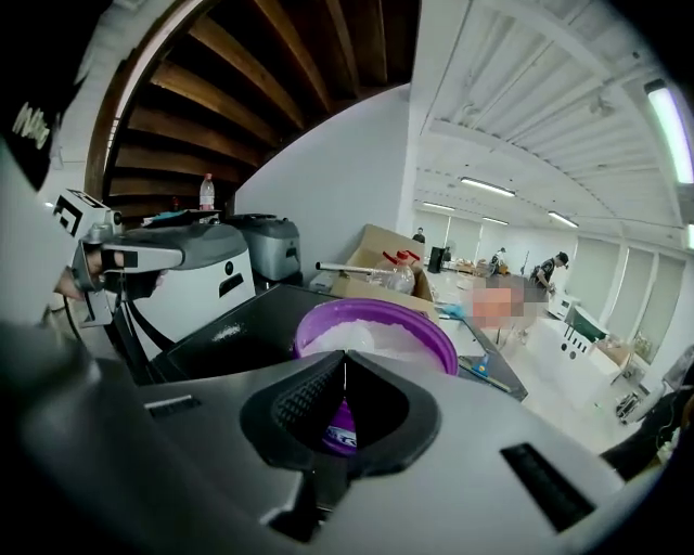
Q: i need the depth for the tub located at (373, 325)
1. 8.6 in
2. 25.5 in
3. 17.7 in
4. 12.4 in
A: 1. 8.6 in
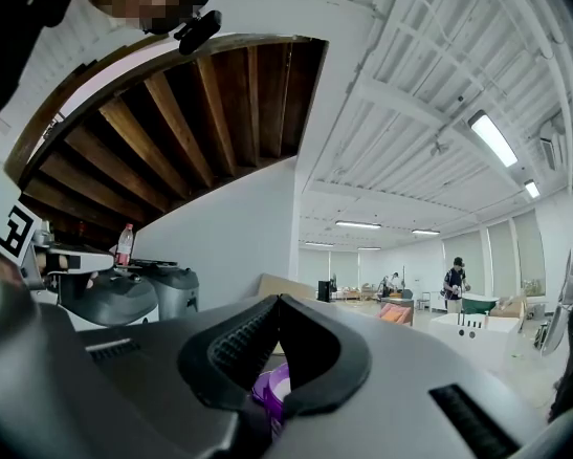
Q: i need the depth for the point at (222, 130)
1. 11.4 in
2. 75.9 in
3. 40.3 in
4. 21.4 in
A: 3. 40.3 in
